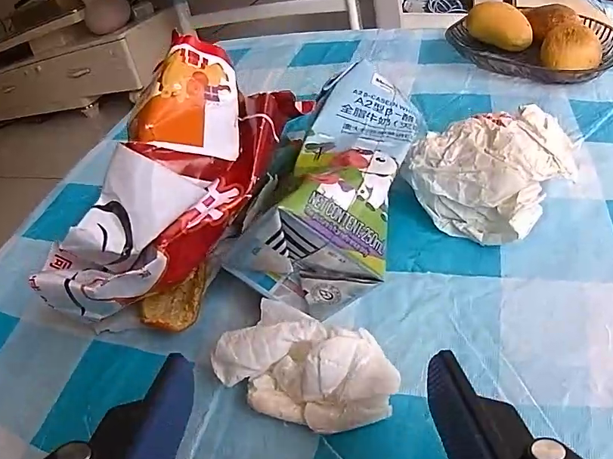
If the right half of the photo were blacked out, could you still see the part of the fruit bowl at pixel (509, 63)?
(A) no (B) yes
A
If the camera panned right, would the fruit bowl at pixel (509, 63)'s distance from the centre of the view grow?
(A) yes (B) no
B
